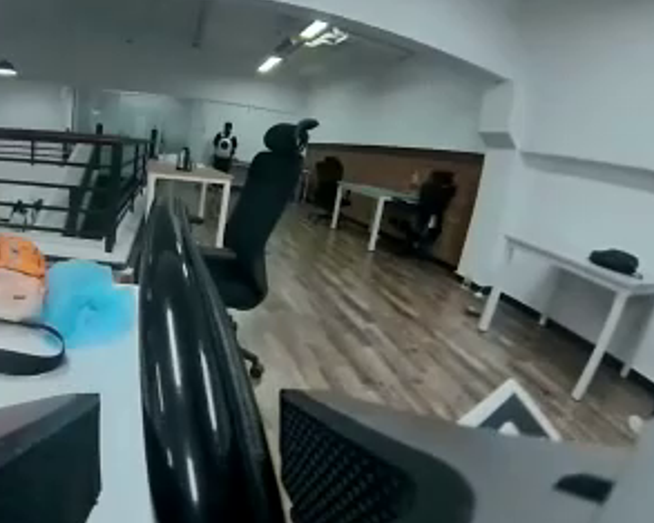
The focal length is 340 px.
Input: Need to know if the surface at 335,334 is further from the camera than the surface at 362,52. Return JSON.
Output: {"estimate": false}
Input: Along the viewing direction, how far away is the surface at 81,349 (meters)? Return JSON.
Output: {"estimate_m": 0.31}
Input: From this vantage point, how far off is the surface at 18,369 (meters)? Return JSON.
Output: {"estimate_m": 0.23}
Input: I'm checking: the surface at 117,211 further than 1 meter from the camera? Return JSON.
Output: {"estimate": true}
Input: Please estimate how far the surface at 335,334 lies from the surface at 327,52. Give it in meters. Return JSON.
Output: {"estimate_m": 4.47}
Input: Please estimate how far the surface at 18,369 lies from the surface at 396,77. Give it in meters. Return JSON.
Output: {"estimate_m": 5.41}
